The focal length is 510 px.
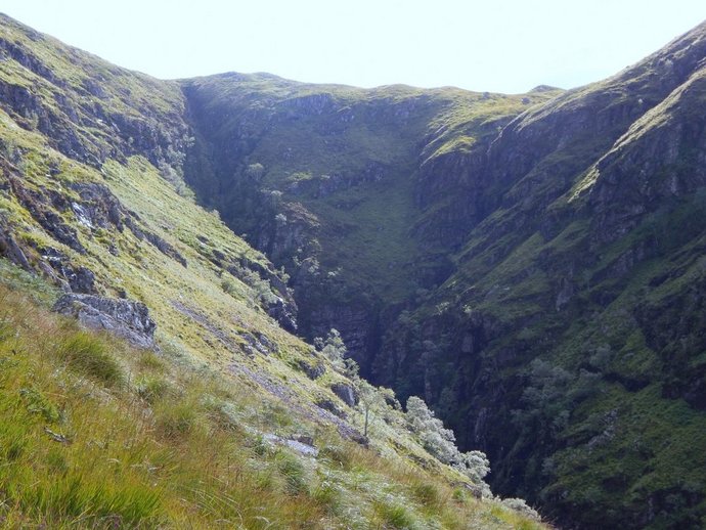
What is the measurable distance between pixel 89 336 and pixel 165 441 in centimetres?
339

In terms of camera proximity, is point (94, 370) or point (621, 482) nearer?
point (94, 370)

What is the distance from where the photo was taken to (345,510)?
6648 millimetres

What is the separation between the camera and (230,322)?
6009cm

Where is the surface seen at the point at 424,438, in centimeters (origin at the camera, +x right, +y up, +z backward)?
(1069, -2607, -7644)

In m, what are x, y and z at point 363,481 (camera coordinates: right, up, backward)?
(0.17, -3.52, -8.28)

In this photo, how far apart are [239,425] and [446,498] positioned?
4050 mm

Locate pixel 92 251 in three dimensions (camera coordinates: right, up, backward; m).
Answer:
(-22.42, 1.19, -43.78)

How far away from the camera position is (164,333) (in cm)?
3722

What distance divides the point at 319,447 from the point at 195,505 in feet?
17.3

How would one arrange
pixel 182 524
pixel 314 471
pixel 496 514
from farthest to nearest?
pixel 496 514
pixel 314 471
pixel 182 524

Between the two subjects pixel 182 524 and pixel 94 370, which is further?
pixel 94 370

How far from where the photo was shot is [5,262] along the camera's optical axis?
637 inches

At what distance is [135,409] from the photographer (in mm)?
6570

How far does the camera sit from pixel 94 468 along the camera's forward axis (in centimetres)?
418

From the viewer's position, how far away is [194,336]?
45031 mm

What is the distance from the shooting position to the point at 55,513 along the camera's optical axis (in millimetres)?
3635

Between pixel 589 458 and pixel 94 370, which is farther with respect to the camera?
pixel 589 458

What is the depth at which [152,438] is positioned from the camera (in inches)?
229

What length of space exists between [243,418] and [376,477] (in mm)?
2669

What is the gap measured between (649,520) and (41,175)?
84.1 m

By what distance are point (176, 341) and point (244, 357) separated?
13657 millimetres

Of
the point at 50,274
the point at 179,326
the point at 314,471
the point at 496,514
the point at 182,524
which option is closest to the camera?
the point at 182,524
